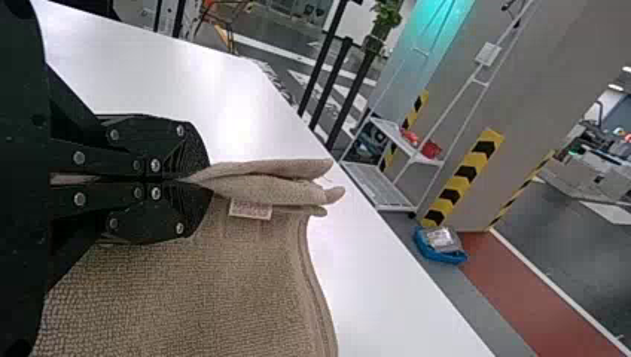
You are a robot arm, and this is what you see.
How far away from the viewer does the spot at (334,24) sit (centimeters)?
214.0 cm
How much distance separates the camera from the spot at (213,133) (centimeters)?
51.5 cm
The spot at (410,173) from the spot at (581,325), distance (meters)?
1.456 m
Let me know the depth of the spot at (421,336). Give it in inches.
13.0 in
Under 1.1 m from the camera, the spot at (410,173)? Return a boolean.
false
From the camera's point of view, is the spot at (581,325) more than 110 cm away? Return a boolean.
true
